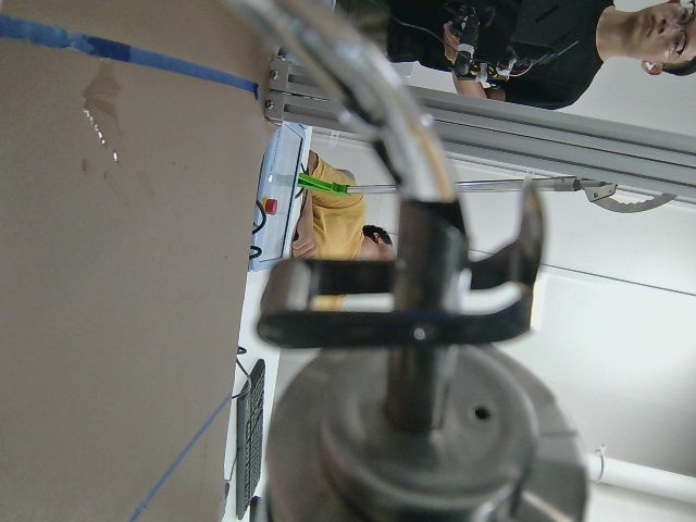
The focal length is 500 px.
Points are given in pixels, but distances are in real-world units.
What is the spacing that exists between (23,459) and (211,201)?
0.268 m

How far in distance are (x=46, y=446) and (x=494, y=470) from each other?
0.297 meters

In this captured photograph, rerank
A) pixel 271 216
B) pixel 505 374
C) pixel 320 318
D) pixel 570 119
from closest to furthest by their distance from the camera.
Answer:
pixel 320 318 < pixel 505 374 < pixel 570 119 < pixel 271 216

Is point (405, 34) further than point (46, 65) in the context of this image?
Yes

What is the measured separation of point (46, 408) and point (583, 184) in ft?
2.064

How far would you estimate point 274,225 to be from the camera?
1000mm

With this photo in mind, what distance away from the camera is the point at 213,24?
1.370ft

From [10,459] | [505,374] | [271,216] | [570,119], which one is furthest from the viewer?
[271,216]

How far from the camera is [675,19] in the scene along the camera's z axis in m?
1.295

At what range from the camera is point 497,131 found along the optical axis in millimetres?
537

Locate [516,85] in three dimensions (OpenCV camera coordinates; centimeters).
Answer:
(46.6, -48.7, 140.7)

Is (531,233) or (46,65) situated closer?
(531,233)

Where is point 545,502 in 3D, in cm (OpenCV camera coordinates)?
(5.5, 6.9, 14.2)

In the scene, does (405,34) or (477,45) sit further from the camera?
(405,34)

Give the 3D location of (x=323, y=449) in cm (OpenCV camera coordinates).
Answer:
(-0.8, 5.7, 15.0)

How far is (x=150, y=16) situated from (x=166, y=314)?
0.243m

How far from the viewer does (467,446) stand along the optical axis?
0.147 meters

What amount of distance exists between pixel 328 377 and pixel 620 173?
496 millimetres

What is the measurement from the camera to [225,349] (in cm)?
63.8

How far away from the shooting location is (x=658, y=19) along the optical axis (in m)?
1.312

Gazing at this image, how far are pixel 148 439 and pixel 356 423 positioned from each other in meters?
0.384

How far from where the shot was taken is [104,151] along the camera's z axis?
31.4cm

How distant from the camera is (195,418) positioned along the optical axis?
22.73 inches
